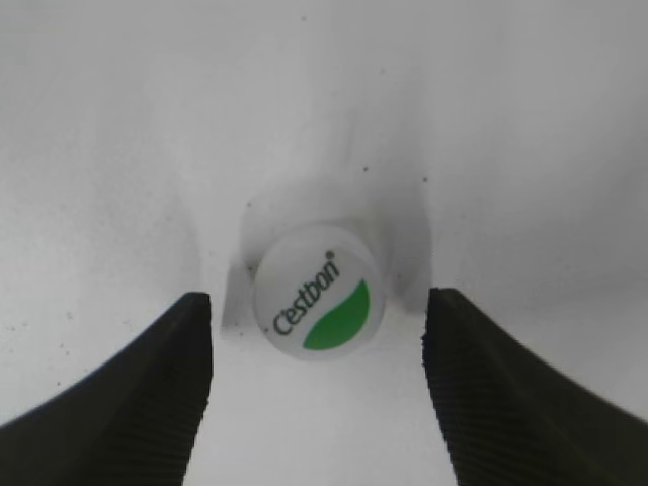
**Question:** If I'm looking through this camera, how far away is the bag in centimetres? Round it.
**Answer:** I can't see the bag here.

**Question:** For this image, determine the depth of the point at (x=332, y=234). In centimetres, please. Round it.
**Answer:** 11 cm, roughly.

